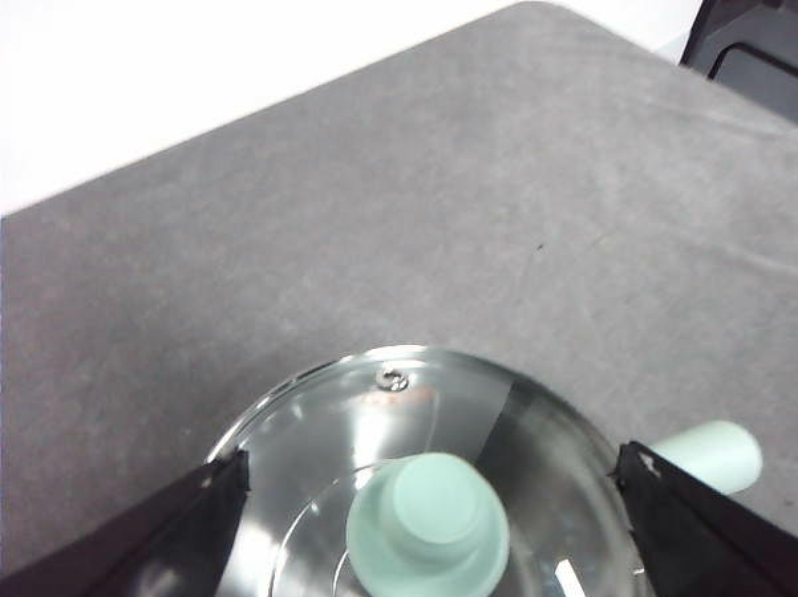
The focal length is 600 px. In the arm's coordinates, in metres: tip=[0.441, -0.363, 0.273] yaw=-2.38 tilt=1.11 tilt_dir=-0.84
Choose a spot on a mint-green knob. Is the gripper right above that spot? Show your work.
Mint-green knob: pixel (428, 535)
Going straight down, the gripper lands at: (424, 575)
Error right in the image ≈ 0.001 m
Error up in the image ≈ 0.006 m
Image right, in the arm's axes = (cos(yaw), sin(yaw)) = (cos(-2.38), sin(-2.38)) = (-0.724, -0.690)
Image up, in the arm's axes = (-sin(yaw), cos(yaw)) = (0.690, -0.724)
Move = error right · image right + error up · image up = 0.001 · (-0.724, -0.690) + 0.006 · (0.690, -0.724) = (0.003, -0.005) m
New position = tip + move = (0.441, -0.363) + (0.003, -0.005) = (0.444, -0.368) m
Length of the move = √(0.003² + (-0.005)²) = 0.006 m
Lined up (within 0.02 m)? 0.006 < 0.02, so yes
